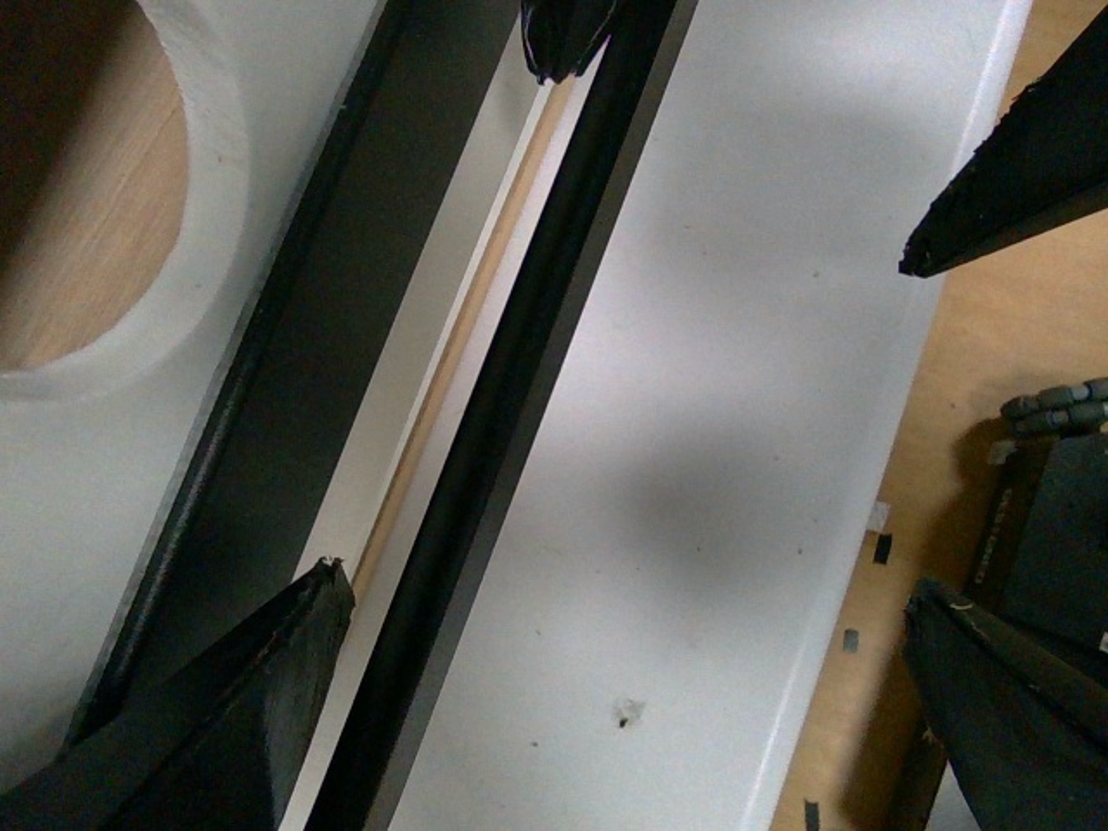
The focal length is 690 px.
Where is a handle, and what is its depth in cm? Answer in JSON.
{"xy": [521, 383], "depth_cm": 9.3}
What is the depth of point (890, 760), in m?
0.90
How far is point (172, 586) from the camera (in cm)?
9.0
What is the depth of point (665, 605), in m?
0.25
